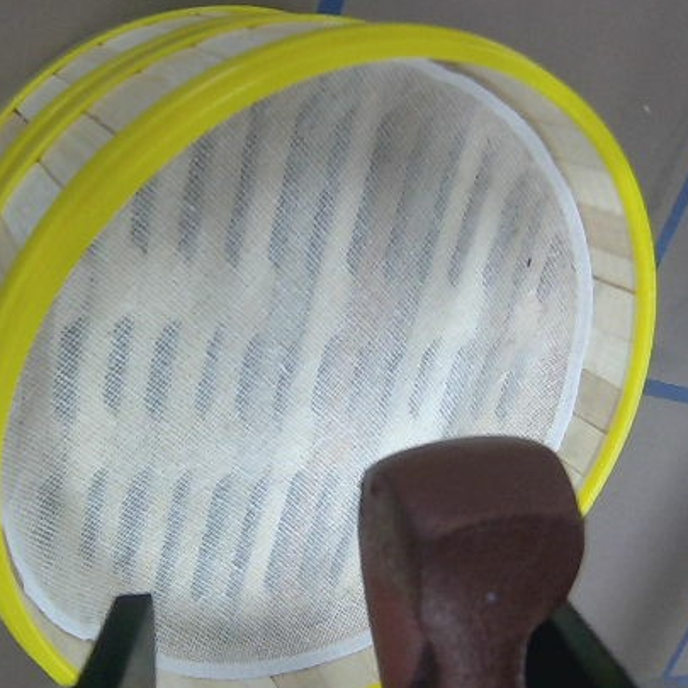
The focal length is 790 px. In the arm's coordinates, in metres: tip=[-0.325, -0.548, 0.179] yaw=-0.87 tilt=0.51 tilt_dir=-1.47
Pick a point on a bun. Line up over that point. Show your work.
Bun: pixel (474, 597)
Where the gripper would land: (183, 424)
Error right in the image: about 0.013 m
Error up in the image: about 0.023 m (measured parallel to the ground, though from here the point appears below the landing spot)
Image right, in the arm's axes = (cos(yaw), sin(yaw)) = (cos(-0.87), sin(-0.87)) = (0.645, -0.764)
Image up, in the arm's axes = (-sin(yaw), cos(yaw)) = (0.764, 0.645)
Move = error right * image right + error up * image up = 0.013 * (0.645, -0.764) + 0.023 * (0.764, 0.645) = (0.026, 0.005) m
New position = tip + move = (-0.325, -0.548) + (0.026, 0.005) = (-0.299, -0.543) m
Length of the move = sqrt(0.026^2 + 0.005^2) = 0.026 m
Lined up before the move (within 0.02 m)? 0.026 >= 0.02, so no
